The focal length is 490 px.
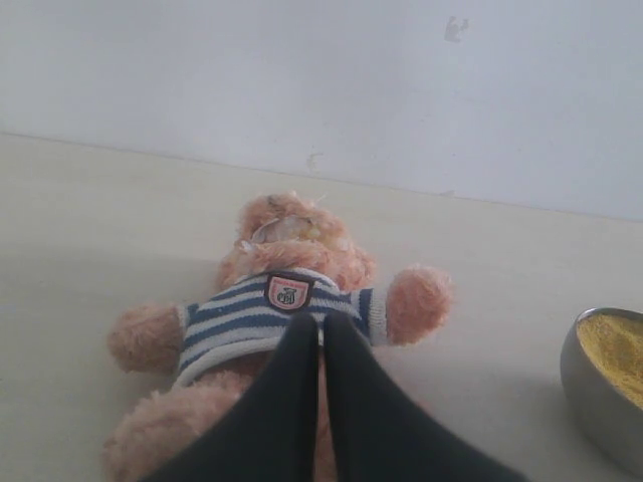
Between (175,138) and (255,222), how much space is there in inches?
11.69

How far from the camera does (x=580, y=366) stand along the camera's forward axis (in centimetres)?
35.5

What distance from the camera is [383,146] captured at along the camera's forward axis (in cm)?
66.8

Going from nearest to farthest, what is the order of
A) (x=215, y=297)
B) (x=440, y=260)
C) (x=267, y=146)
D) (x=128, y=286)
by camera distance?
(x=215, y=297)
(x=128, y=286)
(x=440, y=260)
(x=267, y=146)

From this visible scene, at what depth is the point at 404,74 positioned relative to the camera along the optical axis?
2.032 feet

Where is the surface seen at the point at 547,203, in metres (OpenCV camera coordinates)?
(0.337, -0.022, 0.739)

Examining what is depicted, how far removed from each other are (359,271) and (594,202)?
0.517m

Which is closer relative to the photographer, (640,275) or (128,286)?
(128,286)

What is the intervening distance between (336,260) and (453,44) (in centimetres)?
36.5

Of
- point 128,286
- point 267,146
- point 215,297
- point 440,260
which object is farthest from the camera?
point 267,146

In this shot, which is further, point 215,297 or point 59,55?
point 59,55

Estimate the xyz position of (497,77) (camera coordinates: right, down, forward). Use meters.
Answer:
(0.226, -0.178, 0.631)

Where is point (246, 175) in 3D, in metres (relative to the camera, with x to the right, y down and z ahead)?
(-0.096, -0.057, 0.651)

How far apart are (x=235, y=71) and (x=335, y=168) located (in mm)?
182

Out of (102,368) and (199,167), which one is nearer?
(102,368)

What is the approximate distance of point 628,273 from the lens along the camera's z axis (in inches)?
24.54

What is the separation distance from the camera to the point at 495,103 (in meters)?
0.650

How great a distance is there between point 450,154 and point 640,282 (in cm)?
27.9

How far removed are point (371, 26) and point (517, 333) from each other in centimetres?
37.7

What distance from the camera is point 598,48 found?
0.620 m

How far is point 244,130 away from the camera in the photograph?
638mm

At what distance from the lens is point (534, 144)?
0.685 m

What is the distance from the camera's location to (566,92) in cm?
64.8
